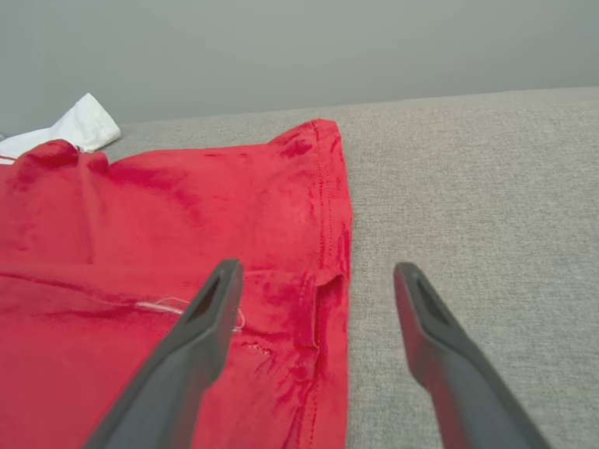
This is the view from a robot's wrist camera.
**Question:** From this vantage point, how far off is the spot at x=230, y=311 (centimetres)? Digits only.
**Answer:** 9.2

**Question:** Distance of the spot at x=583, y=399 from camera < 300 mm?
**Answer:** Yes.

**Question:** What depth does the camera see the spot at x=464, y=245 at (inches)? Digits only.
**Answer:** 7.8

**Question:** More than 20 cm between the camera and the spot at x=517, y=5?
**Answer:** Yes.

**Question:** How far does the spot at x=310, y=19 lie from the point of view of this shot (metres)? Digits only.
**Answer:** 0.475

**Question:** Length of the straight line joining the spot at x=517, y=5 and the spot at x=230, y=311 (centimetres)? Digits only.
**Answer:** 50.0

